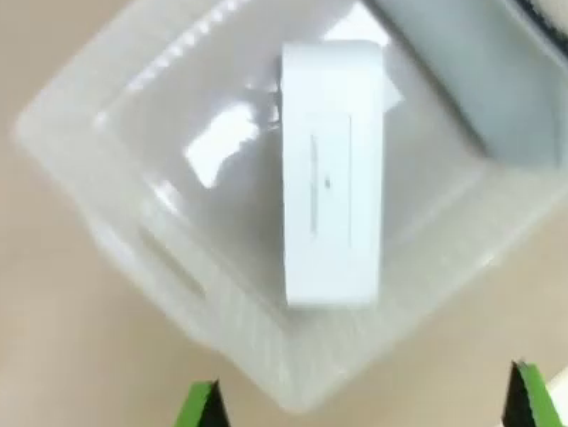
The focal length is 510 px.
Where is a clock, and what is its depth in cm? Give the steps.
Position in the image: (332, 168)
Edge pixels: (282, 174), (383, 174)
Span in pixels = 383 − 282 = 101 px
Real span ≈ 4.7 cm
Depth = focal length × real span / span in pixels = 510 × 4.7 / 101 = 23.7 cm
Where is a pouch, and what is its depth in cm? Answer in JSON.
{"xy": [465, 40], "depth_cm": 24.5}
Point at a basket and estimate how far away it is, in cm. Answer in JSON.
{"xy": [84, 153], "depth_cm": 25.2}
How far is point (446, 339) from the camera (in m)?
0.366
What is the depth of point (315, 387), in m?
0.273
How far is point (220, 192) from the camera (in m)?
0.307
